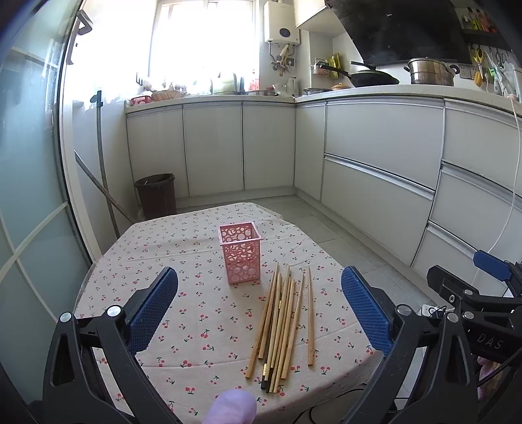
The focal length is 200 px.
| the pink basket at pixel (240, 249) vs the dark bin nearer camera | The pink basket. |
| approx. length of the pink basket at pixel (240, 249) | 12.1 cm. |
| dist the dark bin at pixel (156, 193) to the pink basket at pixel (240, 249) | 86.8 cm. |
